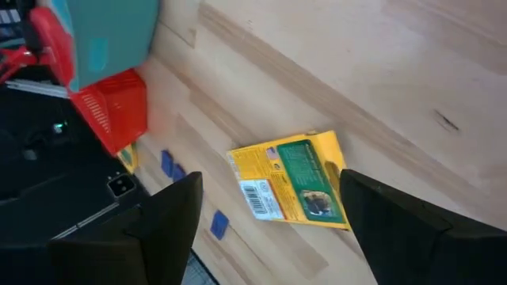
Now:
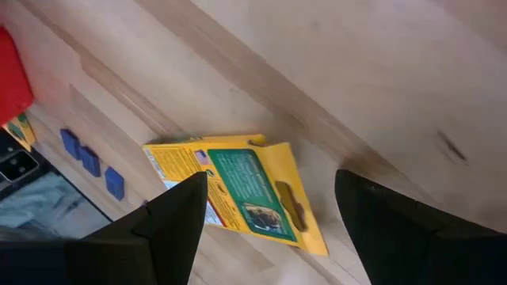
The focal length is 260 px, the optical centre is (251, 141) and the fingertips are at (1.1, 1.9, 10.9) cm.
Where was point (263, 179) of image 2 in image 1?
[316, 164]
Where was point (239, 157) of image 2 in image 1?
[299, 147]
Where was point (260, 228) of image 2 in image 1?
[314, 214]
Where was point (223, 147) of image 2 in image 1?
[287, 141]
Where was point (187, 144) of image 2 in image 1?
[261, 144]
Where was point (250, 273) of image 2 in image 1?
[307, 279]
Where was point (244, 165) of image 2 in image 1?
[302, 154]
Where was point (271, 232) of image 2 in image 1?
[323, 217]
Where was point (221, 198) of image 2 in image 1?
[284, 189]
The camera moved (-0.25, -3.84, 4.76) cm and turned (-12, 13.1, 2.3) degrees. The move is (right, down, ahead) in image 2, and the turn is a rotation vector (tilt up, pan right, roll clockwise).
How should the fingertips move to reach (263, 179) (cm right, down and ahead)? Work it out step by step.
Same point in image 1: (316, 164)
Lens distortion: small
Without the rotation = (316, 164) rotated by (12, -13.1, -2.3) degrees = (255, 108)
Parallax in y = 108 - 179 = -71 px
Pixels from centre = 108 - 141 = -33 px
Depth = (focal length * move down - pixels from centre * move ahead) / parallax = (260 * (-3.84) - (-33) * 4.76) / (-71) = (-998.4 - (-157.08)) / (-71) = -841.32 / (-71) = 11.8 cm
Right of the camera = (x - centre x) * depth / focal length = (263 - 251) * 11.8 / 260 = 0.5 cm
Down from the camera = (y - centre y) * depth / focal length = (179 - 141) * 11.8 / 260 = 1.7 cm
From the fingertips = (right, down, depth) - fingertips = (0.5, 1.7, 11.8) - (1.1, 1.9, 10.9) = (-0.6, -0.2, 0.9) cm
Between the fingers? maybe
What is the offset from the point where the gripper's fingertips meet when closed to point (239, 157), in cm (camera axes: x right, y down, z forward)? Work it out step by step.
Same point in image 1: (299, 147)
Lens distortion: small
Without the rotation = (299, 147) rotated by (12, -13.1, -2.3) degrees = (238, 91)
Parallax in y = 91 - 157 = -66 px
Pixels from centre = 91 - 141 = -50 px
Depth = (focal length * move down - pixels from centre * move ahead) / parallax = (260 * (-3.84) - (-50) * 4.76) / (-66) = (-998.4 - (-238)) / (-66) = -760.4 / (-66) = 11.5 cm
Right of the camera = (x - centre x) * depth / focal length = (239 - 251) * 11.5 / 260 = -0.5 cm
Down from the camera = (y - centre y) * depth / focal length = (157 - 141) * 11.5 / 260 = 0.7 cm
From the fingertips = (right, down, depth) - fingertips = (-0.5, 0.7, 11.5) - (1.1, 1.9, 10.9) = (-1.6, -1.2, 0.6) cm
Between the fingers? maybe
